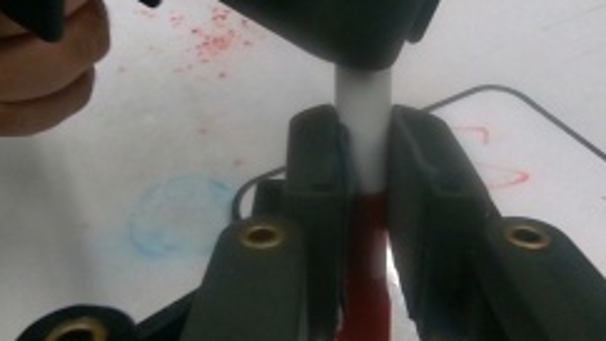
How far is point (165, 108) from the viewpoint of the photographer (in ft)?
0.92

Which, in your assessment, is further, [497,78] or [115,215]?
[497,78]

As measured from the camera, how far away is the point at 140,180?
24.5 centimetres

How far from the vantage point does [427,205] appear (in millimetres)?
74

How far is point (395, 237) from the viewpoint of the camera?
3.57 inches

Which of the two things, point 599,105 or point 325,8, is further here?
point 599,105

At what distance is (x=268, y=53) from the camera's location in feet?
1.01

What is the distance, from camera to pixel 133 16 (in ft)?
1.12

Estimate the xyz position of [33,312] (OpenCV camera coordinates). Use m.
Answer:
(-0.097, 0.051, 0.202)

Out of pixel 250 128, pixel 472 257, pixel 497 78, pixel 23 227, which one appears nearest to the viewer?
pixel 472 257

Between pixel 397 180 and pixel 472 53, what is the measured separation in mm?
238

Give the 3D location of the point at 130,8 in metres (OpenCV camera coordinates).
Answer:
(-0.111, -0.106, 0.349)

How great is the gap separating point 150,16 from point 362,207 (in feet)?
0.95

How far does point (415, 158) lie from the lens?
82 millimetres

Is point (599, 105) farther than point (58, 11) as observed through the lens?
Yes

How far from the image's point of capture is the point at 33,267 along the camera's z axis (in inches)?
8.48

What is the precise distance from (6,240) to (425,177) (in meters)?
0.20

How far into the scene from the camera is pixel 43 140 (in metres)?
0.27

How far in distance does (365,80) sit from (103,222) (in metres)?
0.17

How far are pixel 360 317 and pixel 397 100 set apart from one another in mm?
198

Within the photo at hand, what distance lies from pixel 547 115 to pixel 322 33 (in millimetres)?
196

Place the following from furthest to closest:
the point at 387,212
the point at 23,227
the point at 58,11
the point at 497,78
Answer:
1. the point at 497,78
2. the point at 23,227
3. the point at 58,11
4. the point at 387,212

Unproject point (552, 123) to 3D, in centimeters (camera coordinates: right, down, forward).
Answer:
(12.0, -2.3, 25.7)
